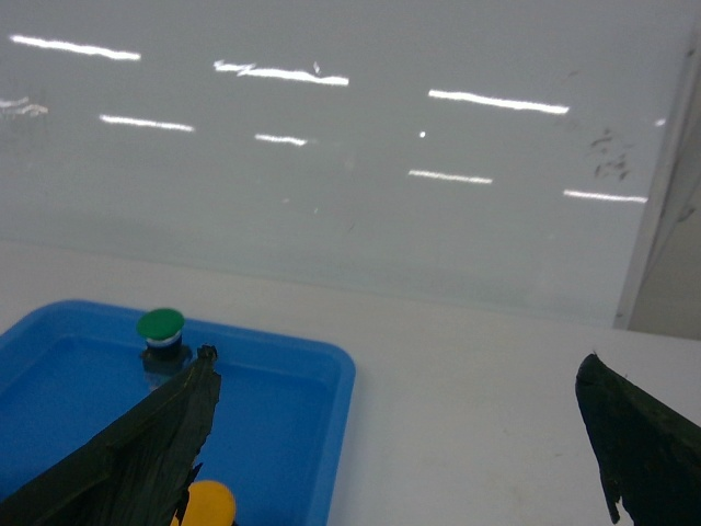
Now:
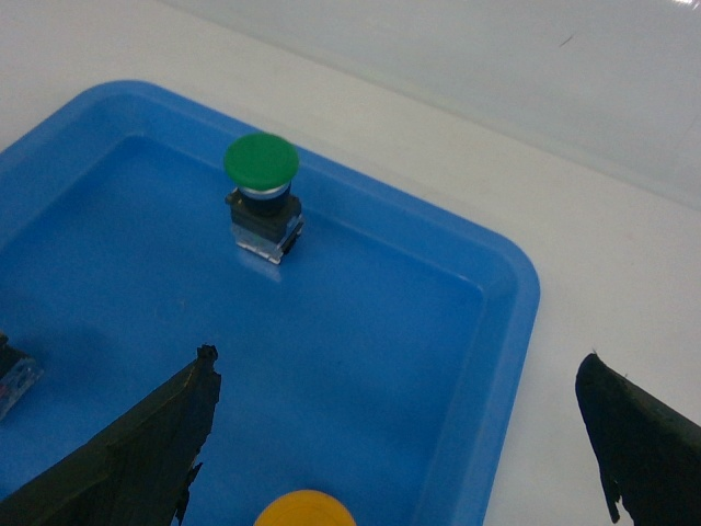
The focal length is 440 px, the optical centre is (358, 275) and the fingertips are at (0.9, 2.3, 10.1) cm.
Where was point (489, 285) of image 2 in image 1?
[325, 377]
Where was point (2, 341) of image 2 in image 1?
out of view
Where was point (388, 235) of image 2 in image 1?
[258, 362]
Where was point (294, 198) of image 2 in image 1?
[185, 346]
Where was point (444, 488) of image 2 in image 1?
[302, 502]
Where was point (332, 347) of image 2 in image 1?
[224, 439]
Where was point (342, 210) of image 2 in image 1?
[229, 354]
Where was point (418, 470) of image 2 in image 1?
[289, 504]
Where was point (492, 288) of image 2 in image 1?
[327, 378]
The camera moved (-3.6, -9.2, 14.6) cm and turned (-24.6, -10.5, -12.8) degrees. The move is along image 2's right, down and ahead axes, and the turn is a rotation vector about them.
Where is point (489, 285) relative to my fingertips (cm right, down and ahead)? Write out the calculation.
Same point in image 1: (325, 377)
Lens distortion: small
Corrected for the turn = (325, 377) rotated by (24.6, 10.5, 12.8) degrees = (406, 185)
Disparity in y = 185 − 285 = -100 px
Pixels from centre = 185 − 275 = -90 px
Depth = (focal length × move down − pixels from centre × move ahead) / disparity = (440 × (-9.2) − (-90) × 14.6) / (-100) = (-4048 − (-1314)) / (-100) = -2734 / (-100) = 27.3 cm
Right of the camera = (x − centre x) × depth / focal length = (489 − 358) × 27.3 / 440 = 8.1 cm
Down from the camera = (y − centre y) × depth / focal length = (285 − 275) × 27.3 / 440 = 0.6 cm
From the fingertips = (right, down, depth) − fingertips = (8.1, 0.6, 27.3) − (0.9, 2.3, 10.1) = (7.2, -1.7, 17.2) cm
Would closing now pinch that exact spot? no
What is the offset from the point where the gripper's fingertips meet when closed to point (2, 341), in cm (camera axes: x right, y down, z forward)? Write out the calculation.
Same point in image 1: out of view, so can't triangulate
Depth by eye ≈ 20.9 cm
Right of the camera = (x − centre x) × depth / focal length = (2 − 358) × 20.9 / 440 = -16.9 cm
Down from the camera = (y − centre y) × depth / focal length = (341 − 275) × 20.9 / 440 = 3.1 cm
From the fingertips = (right, down, depth) − fingertips = (-16.9, 3.1, 20.9) − (0.9, 2.3, 10.1) = (-17.8, 0.8, 10.8) cm
Would closing now pinch that exact spot? no
